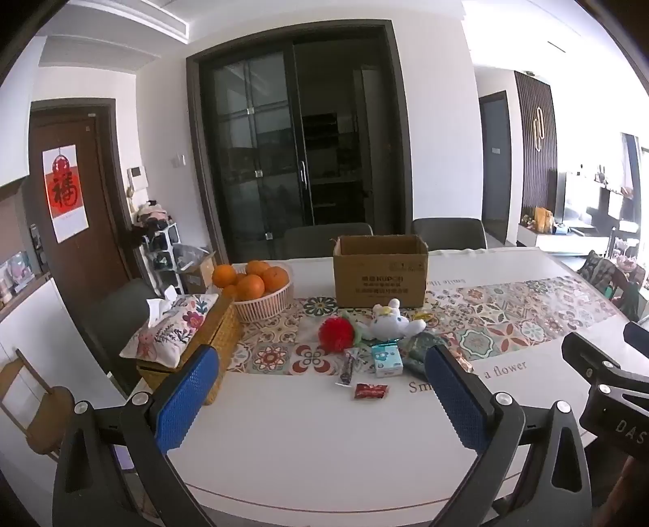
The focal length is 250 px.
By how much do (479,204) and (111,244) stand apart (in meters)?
2.925

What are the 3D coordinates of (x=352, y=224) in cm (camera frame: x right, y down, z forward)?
(12.2, -20.4, 97.5)

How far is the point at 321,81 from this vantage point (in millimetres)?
1601

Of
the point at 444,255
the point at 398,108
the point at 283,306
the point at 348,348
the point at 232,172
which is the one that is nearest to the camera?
the point at 348,348

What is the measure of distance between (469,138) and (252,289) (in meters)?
1.788

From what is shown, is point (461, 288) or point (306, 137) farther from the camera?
point (306, 137)

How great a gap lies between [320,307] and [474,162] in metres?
1.652

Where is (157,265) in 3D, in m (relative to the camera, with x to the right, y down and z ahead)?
(-1.368, -0.084, 1.765)

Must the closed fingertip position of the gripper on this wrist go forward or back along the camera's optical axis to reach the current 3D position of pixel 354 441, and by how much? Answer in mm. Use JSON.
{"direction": "forward", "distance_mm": 195}

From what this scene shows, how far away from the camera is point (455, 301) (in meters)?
0.621

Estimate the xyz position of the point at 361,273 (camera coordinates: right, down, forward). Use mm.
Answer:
(96, -7, 602)

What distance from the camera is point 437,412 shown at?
34.6 cm

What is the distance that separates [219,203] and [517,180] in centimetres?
332.1

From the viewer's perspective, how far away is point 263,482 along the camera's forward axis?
266 millimetres

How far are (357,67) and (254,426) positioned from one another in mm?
2172

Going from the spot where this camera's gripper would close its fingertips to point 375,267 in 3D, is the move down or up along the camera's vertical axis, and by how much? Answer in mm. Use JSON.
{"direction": "up", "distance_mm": 55}

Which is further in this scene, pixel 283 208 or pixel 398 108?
pixel 283 208

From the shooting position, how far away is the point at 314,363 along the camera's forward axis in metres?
0.497

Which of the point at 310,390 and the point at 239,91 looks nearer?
the point at 310,390

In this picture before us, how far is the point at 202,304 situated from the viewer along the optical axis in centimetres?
49.6

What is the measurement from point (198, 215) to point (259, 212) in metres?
0.511

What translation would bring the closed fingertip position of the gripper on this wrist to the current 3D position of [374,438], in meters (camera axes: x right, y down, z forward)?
(0.083, 0.221, 0.196)

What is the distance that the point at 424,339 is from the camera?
18.66 inches

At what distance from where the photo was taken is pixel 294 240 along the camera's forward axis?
3.305 ft

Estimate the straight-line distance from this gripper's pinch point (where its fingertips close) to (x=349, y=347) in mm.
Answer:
401

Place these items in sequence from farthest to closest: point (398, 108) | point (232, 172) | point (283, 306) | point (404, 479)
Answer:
point (232, 172)
point (398, 108)
point (283, 306)
point (404, 479)

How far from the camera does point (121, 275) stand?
1.592 m
